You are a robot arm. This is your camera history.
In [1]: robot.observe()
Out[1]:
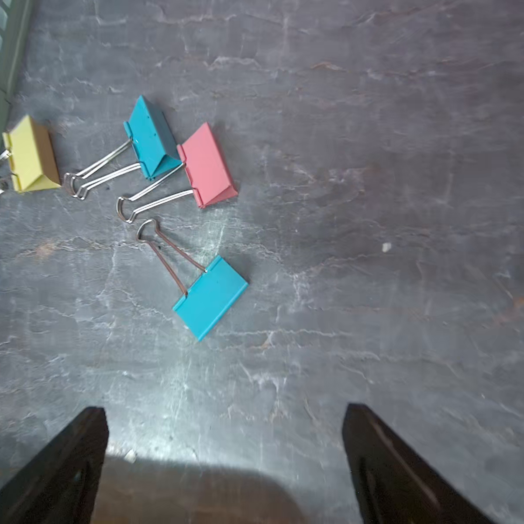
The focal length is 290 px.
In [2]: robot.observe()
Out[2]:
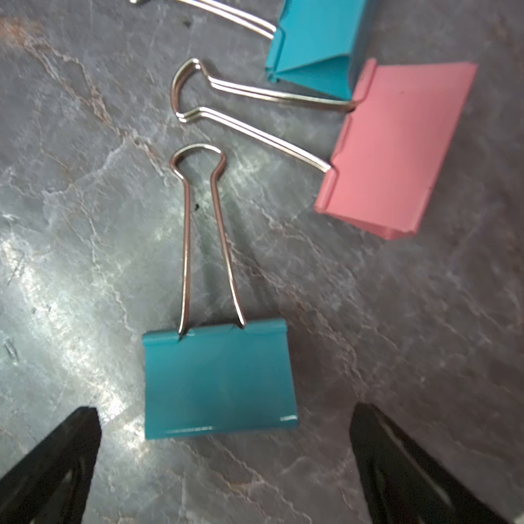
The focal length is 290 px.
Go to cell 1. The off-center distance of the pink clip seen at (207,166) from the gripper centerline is 12 millimetres left.
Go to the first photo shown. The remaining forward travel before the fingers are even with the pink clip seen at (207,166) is 169 millimetres.
